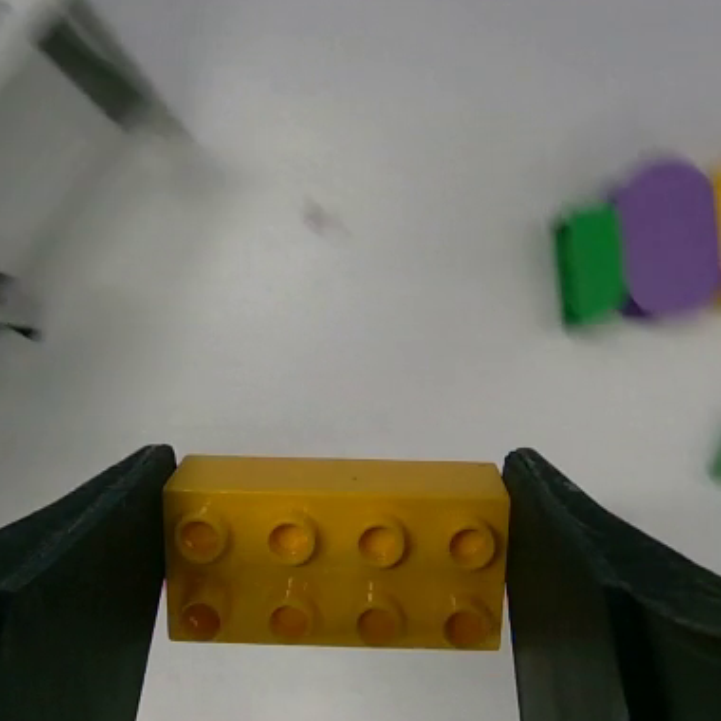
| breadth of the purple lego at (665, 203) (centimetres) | 3.7 |
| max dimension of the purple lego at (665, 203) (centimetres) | 5.7 |
